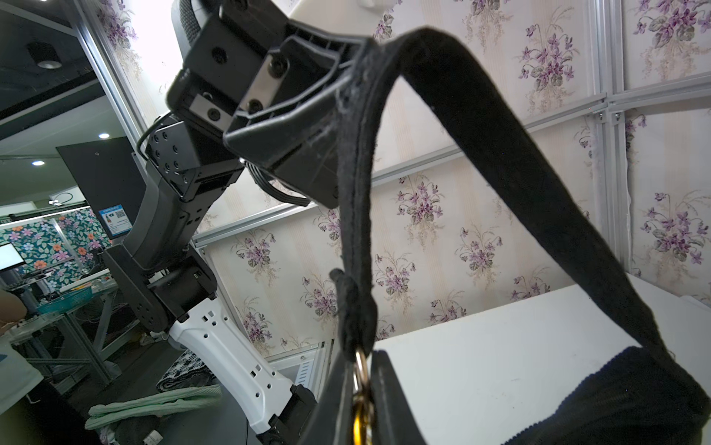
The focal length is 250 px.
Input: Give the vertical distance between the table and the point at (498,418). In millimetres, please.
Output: 0
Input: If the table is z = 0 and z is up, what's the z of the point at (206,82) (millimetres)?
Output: 495
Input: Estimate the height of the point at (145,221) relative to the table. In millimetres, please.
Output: 452
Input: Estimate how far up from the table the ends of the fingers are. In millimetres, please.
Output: 378
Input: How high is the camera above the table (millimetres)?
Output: 448
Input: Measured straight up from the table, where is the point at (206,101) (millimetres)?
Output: 488
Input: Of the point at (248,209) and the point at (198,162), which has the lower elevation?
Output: point at (248,209)
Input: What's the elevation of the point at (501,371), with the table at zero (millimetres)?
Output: 0
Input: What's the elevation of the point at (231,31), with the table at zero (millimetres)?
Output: 511
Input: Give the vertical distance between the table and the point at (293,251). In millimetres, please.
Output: 266
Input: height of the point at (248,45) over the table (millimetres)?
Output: 504
